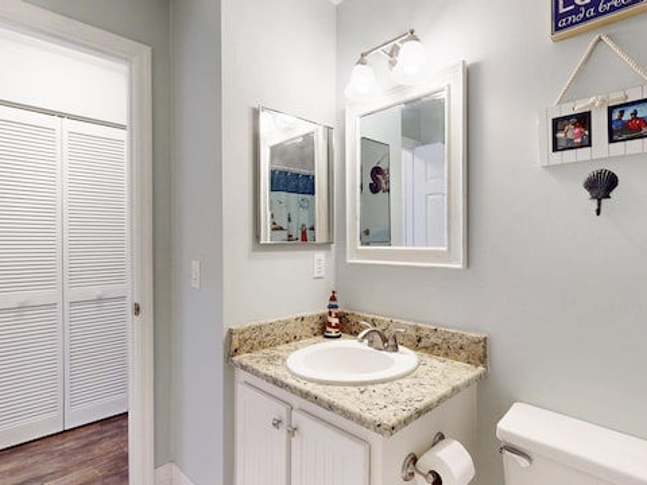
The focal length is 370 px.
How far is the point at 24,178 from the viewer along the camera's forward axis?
242cm

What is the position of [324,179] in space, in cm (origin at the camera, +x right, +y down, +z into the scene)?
(1, -30, 180)

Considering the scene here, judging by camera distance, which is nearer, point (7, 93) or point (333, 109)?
point (333, 109)

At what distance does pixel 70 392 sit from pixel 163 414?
1.05 m

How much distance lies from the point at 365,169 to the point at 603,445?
1.30 meters

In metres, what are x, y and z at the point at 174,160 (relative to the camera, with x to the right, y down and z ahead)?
(-0.72, -0.40, 1.91)

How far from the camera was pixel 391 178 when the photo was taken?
5.22ft

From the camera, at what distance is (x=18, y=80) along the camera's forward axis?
2.38m

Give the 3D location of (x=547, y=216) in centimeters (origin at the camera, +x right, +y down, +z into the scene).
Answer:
(74, -9, 113)

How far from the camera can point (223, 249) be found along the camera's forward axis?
154 cm

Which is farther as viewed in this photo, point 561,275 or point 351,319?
point 351,319

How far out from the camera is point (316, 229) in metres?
1.79

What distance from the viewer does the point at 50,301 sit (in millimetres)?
2485

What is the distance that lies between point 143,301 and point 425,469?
4.81 feet

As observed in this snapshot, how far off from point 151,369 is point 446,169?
166 centimetres

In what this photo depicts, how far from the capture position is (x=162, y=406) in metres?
1.93

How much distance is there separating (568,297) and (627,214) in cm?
30

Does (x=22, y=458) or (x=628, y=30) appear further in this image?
(x=22, y=458)

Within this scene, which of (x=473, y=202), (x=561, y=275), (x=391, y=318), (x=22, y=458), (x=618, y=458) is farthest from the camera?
(x=22, y=458)

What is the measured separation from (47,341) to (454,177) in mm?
2633

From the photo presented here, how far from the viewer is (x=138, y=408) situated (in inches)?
73.5

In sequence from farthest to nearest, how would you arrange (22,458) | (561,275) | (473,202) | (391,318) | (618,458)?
(22,458) → (391,318) → (473,202) → (561,275) → (618,458)

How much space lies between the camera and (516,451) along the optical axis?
3.38ft
